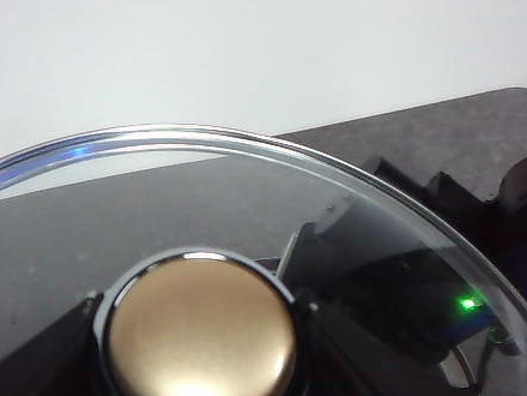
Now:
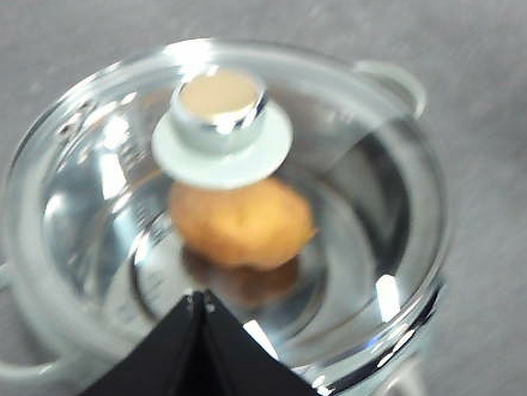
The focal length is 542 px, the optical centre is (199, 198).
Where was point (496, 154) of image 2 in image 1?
out of view
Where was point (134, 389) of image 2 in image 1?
on the gripper
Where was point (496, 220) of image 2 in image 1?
out of view
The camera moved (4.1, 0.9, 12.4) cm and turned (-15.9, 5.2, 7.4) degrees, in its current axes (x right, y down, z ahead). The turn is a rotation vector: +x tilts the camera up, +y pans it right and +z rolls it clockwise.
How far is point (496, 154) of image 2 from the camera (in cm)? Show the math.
Match in image 1: out of view, so can't triangulate
Estimated depth ≈ 47.2 cm
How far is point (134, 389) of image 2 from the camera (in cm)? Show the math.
Match in image 1: it moves with the camera, so can't triangulate
Estimated depth ≈ 8.5 cm
